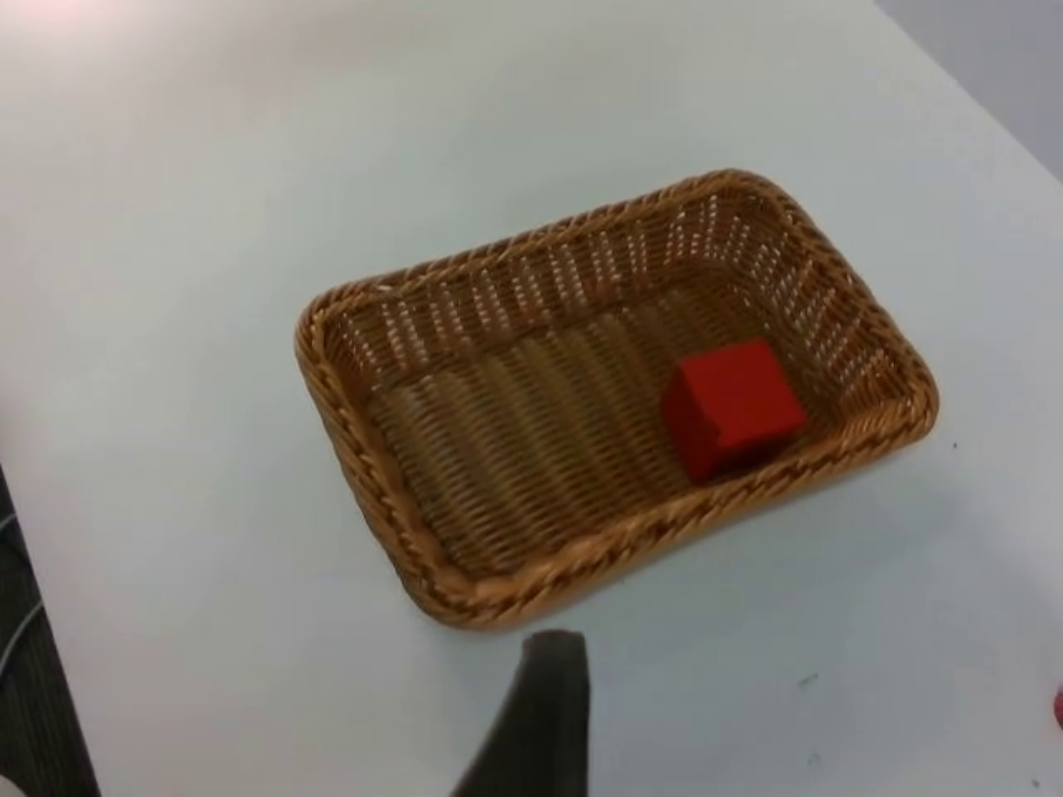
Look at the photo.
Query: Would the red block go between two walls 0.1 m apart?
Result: Yes
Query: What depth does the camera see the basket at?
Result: Its depth is about 0.548 m.
